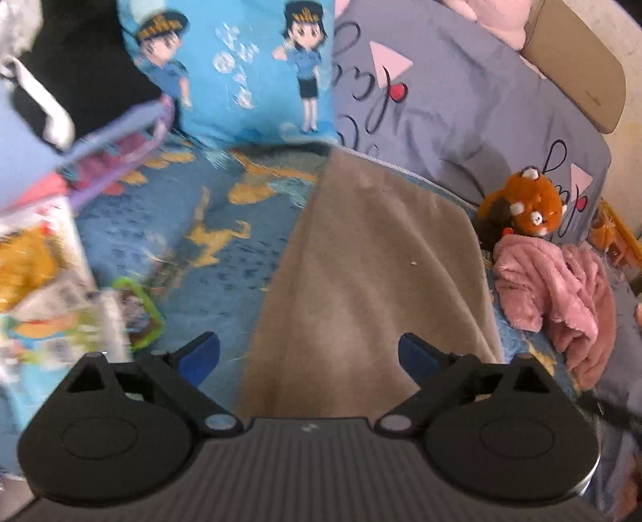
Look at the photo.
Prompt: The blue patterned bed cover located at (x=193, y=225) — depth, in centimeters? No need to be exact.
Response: 41 cm

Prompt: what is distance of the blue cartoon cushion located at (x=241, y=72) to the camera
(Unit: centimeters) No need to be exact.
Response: 41 cm

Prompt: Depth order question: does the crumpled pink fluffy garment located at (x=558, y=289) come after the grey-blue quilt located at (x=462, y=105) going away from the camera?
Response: Nope

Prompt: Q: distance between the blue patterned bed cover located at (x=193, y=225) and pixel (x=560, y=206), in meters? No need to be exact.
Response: 0.69 m

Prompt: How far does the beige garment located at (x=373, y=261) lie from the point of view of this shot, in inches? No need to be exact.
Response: 14 in

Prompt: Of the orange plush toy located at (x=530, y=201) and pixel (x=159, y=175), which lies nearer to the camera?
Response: Pixel (x=159, y=175)

